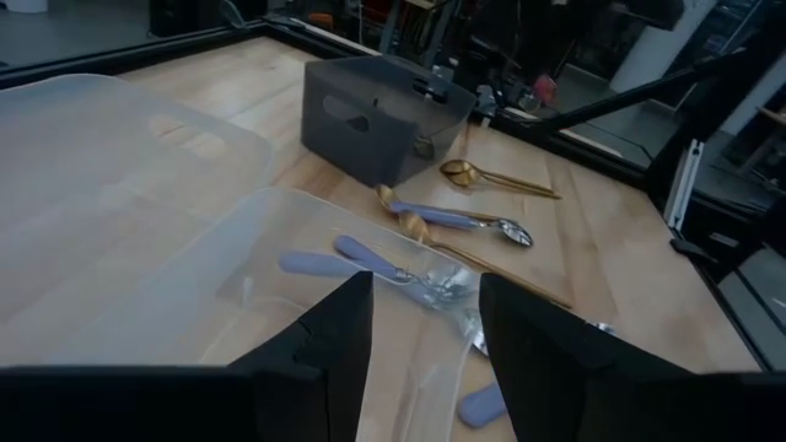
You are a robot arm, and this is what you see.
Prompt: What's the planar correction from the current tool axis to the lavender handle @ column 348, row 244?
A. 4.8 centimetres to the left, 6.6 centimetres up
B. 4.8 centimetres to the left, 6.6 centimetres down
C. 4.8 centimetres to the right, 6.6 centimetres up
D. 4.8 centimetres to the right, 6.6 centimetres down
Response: B

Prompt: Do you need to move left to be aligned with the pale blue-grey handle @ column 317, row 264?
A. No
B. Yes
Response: B

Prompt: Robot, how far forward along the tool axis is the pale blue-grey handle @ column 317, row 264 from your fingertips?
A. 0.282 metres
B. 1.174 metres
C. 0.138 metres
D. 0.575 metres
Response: C

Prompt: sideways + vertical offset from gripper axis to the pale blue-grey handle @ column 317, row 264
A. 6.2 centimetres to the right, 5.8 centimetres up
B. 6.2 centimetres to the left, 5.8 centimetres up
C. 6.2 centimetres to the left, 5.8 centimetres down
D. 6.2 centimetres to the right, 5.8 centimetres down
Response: C

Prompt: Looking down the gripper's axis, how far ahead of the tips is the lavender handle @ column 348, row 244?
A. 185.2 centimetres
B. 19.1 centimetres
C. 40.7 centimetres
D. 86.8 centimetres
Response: B

